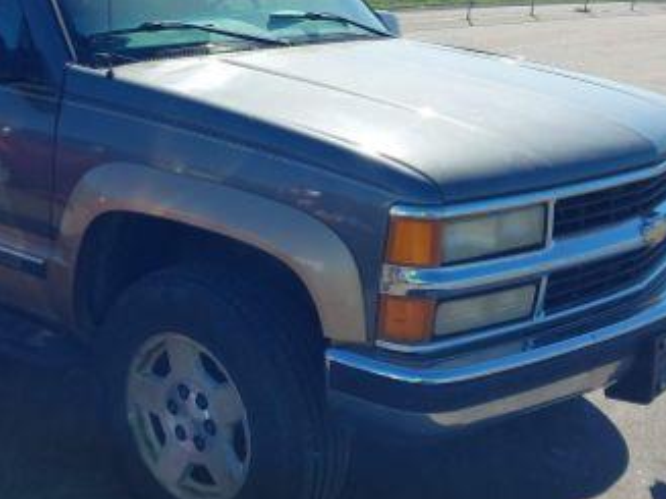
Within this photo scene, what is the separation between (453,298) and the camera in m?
2.89

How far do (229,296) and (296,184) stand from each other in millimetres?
381

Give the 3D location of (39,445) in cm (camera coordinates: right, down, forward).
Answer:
(-103, 69, 397)

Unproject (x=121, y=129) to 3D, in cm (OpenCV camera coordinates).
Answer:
(-63, -35, 330)

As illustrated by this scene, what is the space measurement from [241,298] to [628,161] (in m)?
1.20

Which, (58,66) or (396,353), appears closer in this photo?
(396,353)

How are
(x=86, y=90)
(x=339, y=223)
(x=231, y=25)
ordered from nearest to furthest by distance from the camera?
(x=339, y=223) < (x=86, y=90) < (x=231, y=25)

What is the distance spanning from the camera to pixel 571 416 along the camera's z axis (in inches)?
177

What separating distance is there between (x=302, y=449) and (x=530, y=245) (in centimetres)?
81

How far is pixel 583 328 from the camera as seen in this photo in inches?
128

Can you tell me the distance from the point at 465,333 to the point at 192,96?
1.01 metres

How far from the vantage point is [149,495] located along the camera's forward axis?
343 centimetres

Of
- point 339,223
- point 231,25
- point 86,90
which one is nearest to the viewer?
point 339,223

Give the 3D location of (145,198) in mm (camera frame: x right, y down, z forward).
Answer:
(-538, -145, 3218)

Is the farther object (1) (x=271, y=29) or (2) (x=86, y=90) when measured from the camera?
(1) (x=271, y=29)

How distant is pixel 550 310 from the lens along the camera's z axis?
3179 millimetres

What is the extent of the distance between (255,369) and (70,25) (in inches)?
52.4

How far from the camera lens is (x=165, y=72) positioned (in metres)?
3.45

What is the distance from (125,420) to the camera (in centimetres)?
344

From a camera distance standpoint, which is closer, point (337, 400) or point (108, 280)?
point (337, 400)

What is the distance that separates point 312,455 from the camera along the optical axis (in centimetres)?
305

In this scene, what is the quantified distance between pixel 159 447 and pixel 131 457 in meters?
0.11

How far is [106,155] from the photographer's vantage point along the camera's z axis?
10.9 ft
